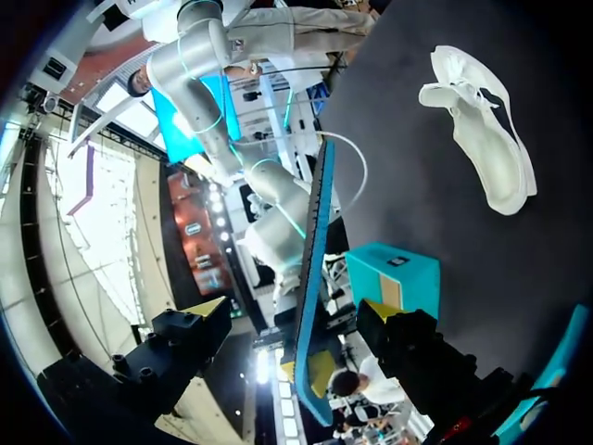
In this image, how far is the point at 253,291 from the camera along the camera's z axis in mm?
6007

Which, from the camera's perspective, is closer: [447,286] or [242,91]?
[447,286]

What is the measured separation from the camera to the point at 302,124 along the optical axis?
140.04 inches

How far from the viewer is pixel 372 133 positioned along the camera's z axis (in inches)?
21.01

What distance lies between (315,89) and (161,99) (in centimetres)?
182.8

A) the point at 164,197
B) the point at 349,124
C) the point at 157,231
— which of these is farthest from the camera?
the point at 164,197

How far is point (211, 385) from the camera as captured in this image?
4.19 meters

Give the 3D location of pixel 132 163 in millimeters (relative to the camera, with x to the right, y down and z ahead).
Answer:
(-4476, -1751, 3839)

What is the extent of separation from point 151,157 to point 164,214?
1801 millimetres

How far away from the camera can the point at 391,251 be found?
57.9cm

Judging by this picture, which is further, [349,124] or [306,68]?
[306,68]

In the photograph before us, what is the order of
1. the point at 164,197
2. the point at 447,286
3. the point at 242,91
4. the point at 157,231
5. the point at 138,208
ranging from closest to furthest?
1. the point at 447,286
2. the point at 242,91
3. the point at 138,208
4. the point at 157,231
5. the point at 164,197

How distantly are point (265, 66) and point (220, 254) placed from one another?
528.2cm

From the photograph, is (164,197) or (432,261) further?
(164,197)

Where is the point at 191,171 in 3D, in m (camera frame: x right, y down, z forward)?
(-3.365, -1.818, 5.577)

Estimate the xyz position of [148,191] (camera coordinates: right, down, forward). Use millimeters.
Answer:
(-4172, -1013, 4409)

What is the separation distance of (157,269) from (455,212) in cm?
575.7

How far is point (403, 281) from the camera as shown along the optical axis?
38.3 centimetres

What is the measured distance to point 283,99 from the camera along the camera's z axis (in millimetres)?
3386

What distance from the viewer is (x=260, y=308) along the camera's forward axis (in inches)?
236.73

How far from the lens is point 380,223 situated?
26.47 inches

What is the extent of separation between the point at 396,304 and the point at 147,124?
4114 millimetres
